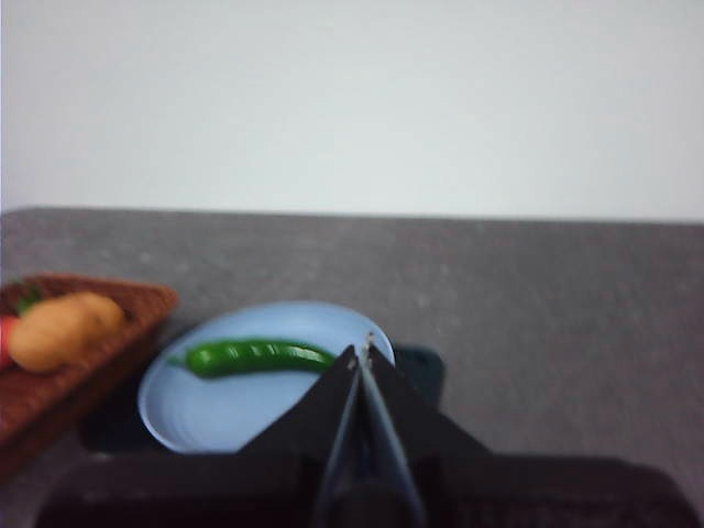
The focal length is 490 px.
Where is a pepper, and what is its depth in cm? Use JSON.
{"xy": [259, 356], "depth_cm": 41.9}
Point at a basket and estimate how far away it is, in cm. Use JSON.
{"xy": [77, 375], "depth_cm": 35.8}
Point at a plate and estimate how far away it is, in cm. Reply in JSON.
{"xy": [221, 413], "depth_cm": 39.1}
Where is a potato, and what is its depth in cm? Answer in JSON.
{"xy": [61, 328], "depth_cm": 41.8}
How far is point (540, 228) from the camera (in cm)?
70.5
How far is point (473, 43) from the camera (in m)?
0.657
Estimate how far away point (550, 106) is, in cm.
66.9
